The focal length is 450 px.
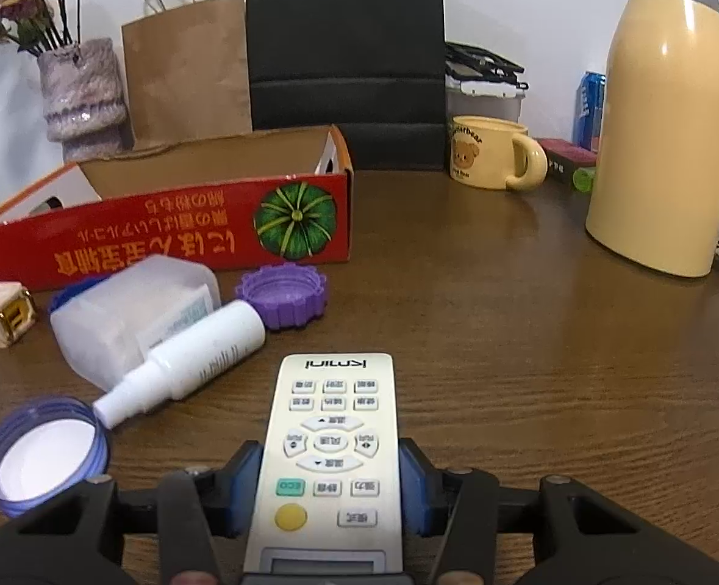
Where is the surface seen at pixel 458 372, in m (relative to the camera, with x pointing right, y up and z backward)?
(0.052, -0.041, -0.233)

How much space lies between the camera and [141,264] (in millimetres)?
255

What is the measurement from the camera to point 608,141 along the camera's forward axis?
1.176ft

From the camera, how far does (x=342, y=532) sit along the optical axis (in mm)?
104

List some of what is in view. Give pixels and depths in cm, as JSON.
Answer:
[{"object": "vase", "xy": [84, 91], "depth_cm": 52.9}, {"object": "white spray bottle", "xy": [188, 360], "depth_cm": 20.6}, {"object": "purple cap", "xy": [283, 294], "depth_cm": 26.2}, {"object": "white remote control", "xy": [334, 409], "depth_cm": 14.8}, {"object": "brown table", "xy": [541, 391], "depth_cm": 21.9}, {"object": "yellow thermos", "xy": [676, 134], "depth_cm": 29.1}]

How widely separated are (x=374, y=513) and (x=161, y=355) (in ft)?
0.455

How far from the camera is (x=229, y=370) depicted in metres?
0.234

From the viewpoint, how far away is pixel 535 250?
37.3 cm

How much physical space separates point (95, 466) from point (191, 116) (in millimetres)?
566

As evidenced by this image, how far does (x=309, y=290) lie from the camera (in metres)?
0.266

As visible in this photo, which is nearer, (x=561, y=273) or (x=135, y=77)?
(x=561, y=273)

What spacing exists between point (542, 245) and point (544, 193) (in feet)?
0.591

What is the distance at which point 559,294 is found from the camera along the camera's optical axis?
0.309 metres

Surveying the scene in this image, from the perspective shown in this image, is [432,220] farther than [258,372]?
Yes

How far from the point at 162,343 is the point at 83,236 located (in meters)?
0.165

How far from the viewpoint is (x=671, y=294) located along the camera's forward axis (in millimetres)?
315

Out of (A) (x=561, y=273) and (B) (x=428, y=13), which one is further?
(B) (x=428, y=13)

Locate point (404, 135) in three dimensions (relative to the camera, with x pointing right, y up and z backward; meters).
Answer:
(0.062, 0.210, -0.580)
